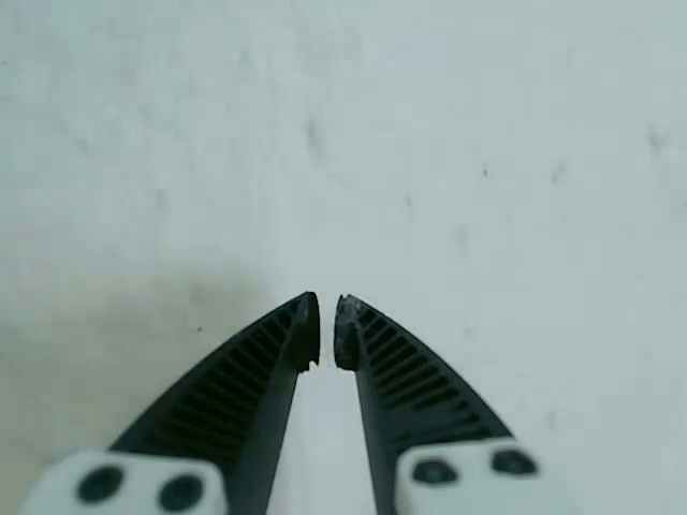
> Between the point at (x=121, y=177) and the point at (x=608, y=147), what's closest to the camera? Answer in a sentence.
The point at (x=121, y=177) sits closer.
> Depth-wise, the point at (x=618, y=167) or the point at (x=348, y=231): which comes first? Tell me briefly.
Closer: the point at (x=348, y=231)
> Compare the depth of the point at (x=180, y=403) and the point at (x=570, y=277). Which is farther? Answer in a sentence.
The point at (x=570, y=277) is the more distant one.
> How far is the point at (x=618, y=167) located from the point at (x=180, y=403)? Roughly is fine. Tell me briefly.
Just about 19 centimetres.
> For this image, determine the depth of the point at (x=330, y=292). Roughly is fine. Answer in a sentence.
The point at (x=330, y=292) sits about 16 centimetres away.
